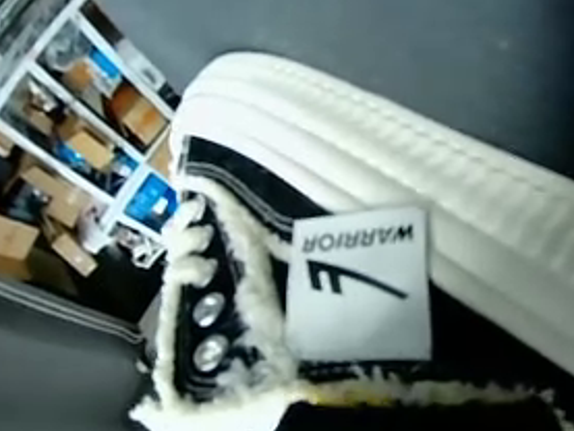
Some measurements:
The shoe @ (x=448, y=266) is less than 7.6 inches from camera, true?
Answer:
Yep
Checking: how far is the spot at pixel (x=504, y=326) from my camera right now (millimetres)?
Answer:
80 millimetres
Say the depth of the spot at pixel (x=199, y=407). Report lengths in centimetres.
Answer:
12.0 centimetres
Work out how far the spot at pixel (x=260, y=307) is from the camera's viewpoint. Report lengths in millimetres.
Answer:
123 millimetres
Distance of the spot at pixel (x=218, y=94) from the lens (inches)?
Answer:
6.3 inches
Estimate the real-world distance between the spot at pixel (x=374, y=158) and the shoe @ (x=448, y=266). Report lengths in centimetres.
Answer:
3.6 centimetres
